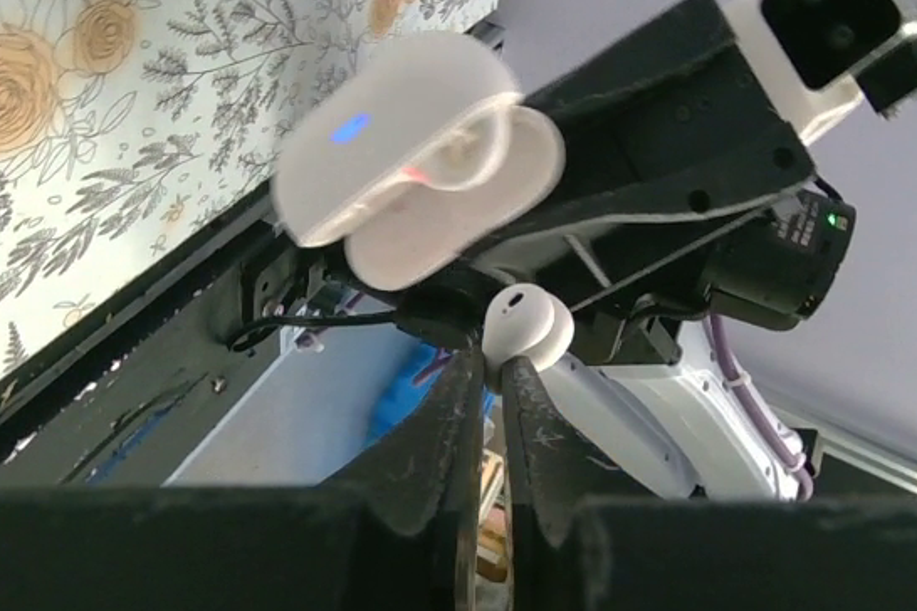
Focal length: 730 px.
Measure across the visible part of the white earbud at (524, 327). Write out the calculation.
True size ~ 1.8 cm
Endpoints: (484, 330), (571, 324)
Size in pixels = sqrt((571 - 484)**2 + (330 - 324)**2) = 87 px
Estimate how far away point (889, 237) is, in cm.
69.1
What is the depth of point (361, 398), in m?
0.78
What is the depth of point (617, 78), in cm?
22.6
